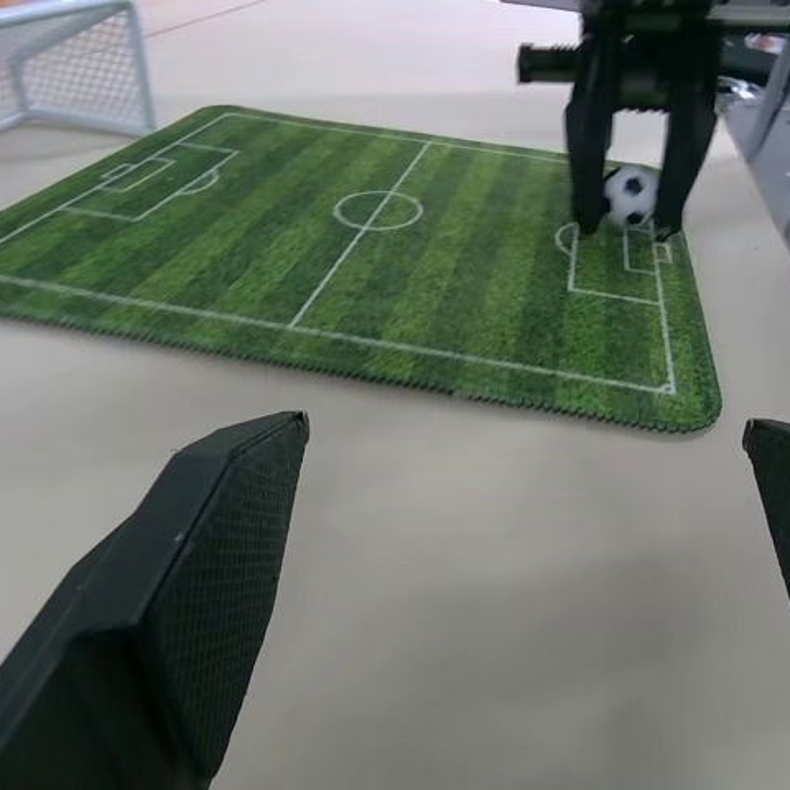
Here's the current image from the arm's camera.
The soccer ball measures 1.8 cm across.
